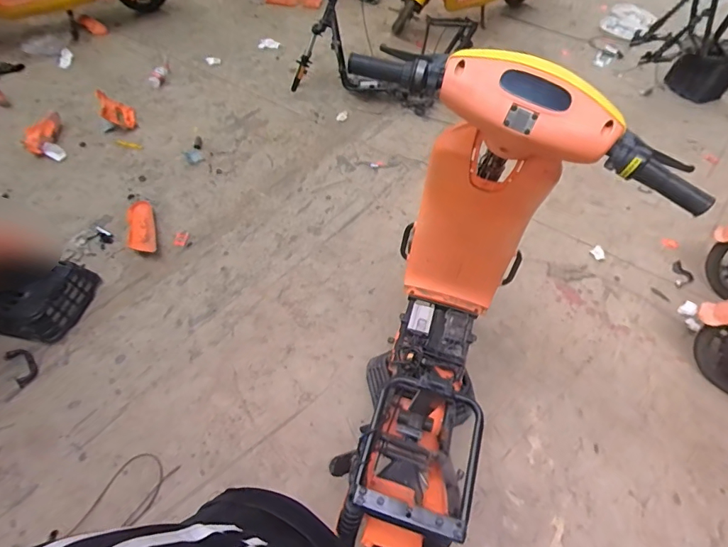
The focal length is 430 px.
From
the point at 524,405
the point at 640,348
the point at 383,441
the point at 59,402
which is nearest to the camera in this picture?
the point at 383,441

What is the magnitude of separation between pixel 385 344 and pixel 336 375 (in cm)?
21.7

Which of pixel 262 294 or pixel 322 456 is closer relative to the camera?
pixel 322 456

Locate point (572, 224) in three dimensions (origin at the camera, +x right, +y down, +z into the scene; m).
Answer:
(0.993, -0.231, 2.048)

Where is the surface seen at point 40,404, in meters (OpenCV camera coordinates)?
(-0.975, 0.395, 1.301)

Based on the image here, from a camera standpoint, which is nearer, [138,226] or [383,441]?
[383,441]

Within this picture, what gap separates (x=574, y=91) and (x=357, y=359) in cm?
112.2

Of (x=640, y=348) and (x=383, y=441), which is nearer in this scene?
(x=383, y=441)

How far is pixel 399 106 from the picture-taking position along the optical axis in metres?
2.377

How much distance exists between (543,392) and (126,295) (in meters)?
1.522

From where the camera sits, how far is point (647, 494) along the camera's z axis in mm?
1379

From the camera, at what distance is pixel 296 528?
1.066ft

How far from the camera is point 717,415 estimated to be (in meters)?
1.544

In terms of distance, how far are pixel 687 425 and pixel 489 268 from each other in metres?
0.990

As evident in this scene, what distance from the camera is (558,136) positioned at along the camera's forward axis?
69.9 cm

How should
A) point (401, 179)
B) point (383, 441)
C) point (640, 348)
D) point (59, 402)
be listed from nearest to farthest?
point (383, 441)
point (59, 402)
point (640, 348)
point (401, 179)

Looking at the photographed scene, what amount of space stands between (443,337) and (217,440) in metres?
0.760

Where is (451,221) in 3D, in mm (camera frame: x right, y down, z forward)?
(230, -137, 1132)

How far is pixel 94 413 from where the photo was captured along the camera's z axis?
4.319ft

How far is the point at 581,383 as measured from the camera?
5.149 ft

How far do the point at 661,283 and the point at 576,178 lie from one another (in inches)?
26.23

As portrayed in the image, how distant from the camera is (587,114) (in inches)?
26.89

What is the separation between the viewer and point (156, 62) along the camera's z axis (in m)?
2.099
